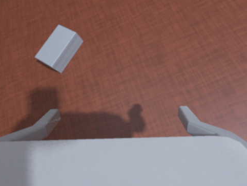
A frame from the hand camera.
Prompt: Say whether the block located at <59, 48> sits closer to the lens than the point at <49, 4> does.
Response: yep

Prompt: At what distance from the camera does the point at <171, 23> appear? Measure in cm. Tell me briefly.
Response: Relative to the camera, the point at <171, 23> sits at a depth of 23.7 cm.

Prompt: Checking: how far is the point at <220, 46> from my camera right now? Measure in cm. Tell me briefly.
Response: The point at <220, 46> lies at roughly 20.9 cm from the camera.

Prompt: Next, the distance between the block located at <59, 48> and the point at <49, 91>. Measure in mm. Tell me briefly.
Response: The block located at <59, 48> and the point at <49, 91> sit about 72 mm from each other.

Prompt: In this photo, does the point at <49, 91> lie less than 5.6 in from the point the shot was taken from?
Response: nope

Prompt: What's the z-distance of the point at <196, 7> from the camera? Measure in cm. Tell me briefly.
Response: Looking through the camera, the point at <196, 7> is about 23.3 cm away.

